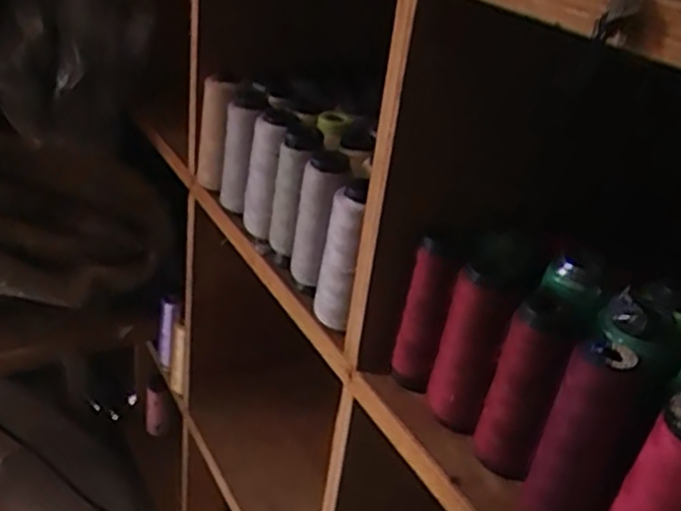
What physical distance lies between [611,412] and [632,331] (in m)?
0.050

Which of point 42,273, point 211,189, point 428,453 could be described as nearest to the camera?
point 428,453

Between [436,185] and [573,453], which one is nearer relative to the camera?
[573,453]

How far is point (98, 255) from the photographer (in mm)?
815

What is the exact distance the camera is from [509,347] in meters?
0.392

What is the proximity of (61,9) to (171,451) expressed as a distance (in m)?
0.744

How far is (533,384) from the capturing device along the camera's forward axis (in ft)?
1.296

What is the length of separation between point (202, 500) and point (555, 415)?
76.9cm

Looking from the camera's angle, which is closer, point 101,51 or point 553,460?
point 553,460

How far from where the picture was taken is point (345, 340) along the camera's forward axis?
0.515 m

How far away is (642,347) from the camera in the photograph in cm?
38.0

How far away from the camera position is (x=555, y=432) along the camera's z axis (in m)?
0.374

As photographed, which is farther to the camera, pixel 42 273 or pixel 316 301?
pixel 42 273

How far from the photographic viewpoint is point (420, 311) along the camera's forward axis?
1.556 ft

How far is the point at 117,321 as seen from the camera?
0.928 m

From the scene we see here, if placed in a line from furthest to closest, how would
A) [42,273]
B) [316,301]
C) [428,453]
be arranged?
[42,273] > [316,301] > [428,453]

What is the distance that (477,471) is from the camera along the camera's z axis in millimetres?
434

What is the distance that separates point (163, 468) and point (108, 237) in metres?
0.560

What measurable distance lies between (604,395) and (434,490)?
0.132 m

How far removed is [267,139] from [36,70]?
354 mm

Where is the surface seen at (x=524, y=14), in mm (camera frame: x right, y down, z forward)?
(81, -106, 317)

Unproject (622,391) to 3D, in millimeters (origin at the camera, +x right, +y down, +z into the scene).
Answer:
(139, 67, 354)

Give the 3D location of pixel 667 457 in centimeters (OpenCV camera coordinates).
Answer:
(15.1, 9.3, 33.3)
